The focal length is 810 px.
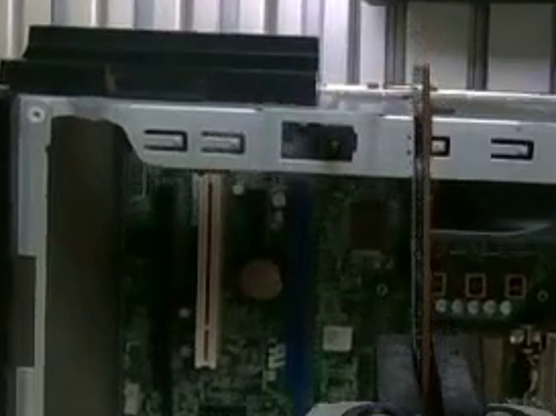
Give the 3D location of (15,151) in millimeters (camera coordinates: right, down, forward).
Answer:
(-69, -15, 221)

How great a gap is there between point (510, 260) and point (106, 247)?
7.20 inches

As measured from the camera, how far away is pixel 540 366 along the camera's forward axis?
372 mm

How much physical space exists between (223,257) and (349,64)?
0.107 metres

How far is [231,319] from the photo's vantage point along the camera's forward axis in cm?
38.5

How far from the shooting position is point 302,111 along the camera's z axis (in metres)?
0.209

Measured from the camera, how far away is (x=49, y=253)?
23.3cm

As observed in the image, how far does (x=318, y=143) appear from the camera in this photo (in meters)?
0.210

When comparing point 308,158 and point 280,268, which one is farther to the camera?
point 280,268

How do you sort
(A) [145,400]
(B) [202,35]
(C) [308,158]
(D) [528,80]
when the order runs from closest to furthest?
(C) [308,158]
(B) [202,35]
(D) [528,80]
(A) [145,400]

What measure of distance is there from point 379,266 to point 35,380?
0.181 meters

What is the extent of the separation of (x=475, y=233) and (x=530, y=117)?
0.036m

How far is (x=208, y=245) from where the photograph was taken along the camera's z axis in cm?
37.3

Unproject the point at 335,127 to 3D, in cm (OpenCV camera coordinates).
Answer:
(1.5, -2.1, 20.8)

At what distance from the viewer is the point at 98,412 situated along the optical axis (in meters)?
0.374

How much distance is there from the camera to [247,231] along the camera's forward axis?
376mm

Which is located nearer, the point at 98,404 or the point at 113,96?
the point at 113,96

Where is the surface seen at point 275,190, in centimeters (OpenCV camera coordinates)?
(0.0, -0.8, 37.2)

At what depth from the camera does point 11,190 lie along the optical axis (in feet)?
0.727

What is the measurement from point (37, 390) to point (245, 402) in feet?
0.553

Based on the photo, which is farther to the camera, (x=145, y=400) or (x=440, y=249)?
(x=145, y=400)

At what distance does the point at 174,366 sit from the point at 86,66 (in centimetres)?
19.7

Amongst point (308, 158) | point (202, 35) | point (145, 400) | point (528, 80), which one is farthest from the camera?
point (145, 400)
